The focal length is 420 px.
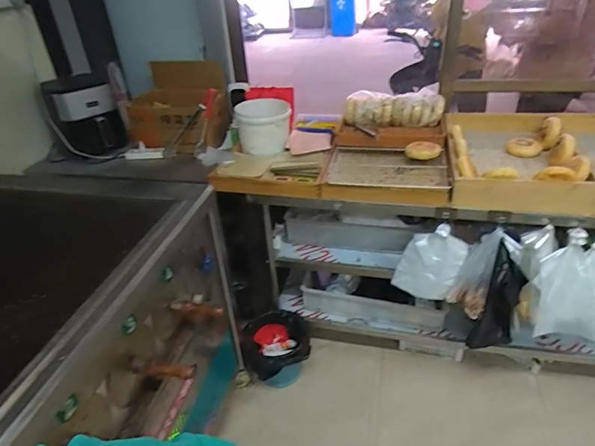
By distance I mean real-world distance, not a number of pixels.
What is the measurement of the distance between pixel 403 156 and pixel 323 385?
0.986m

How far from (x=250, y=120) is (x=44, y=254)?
2.773 feet

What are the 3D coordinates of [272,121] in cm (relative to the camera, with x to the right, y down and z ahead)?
(-10.0, -39.8, 165.7)

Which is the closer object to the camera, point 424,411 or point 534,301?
point 534,301

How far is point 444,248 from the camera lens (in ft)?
4.679

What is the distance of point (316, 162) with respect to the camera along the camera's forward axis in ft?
5.184

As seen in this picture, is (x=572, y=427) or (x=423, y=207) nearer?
(x=423, y=207)

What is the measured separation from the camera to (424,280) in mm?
1487

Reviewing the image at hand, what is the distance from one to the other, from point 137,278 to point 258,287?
3.416 ft

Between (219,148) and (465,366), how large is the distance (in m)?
1.425

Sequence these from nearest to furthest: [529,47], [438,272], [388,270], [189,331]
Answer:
1. [189,331]
2. [438,272]
3. [388,270]
4. [529,47]

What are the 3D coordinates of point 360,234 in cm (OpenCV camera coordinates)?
(25.4, 4.7, 170.7)

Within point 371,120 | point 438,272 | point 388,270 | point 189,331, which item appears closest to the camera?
point 189,331

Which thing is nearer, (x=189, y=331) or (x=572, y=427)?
(x=189, y=331)

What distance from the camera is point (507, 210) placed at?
134.1 cm

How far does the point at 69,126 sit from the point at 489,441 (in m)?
2.165

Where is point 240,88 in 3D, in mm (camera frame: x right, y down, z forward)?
(-260, -615, 1933)

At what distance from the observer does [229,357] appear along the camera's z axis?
1.693 m

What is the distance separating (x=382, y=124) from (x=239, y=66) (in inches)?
27.05

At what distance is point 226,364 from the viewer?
1.685 meters

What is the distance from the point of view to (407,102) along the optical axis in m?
1.725

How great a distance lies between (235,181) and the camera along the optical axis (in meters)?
1.488

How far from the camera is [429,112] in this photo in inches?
67.44
